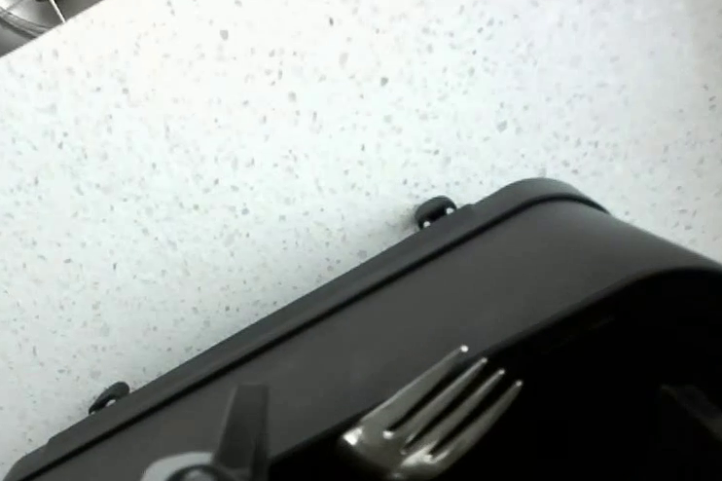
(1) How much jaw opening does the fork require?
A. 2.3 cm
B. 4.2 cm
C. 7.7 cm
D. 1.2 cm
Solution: A
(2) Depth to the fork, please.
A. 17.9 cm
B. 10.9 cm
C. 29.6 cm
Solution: A
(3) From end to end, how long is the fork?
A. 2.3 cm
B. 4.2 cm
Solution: B
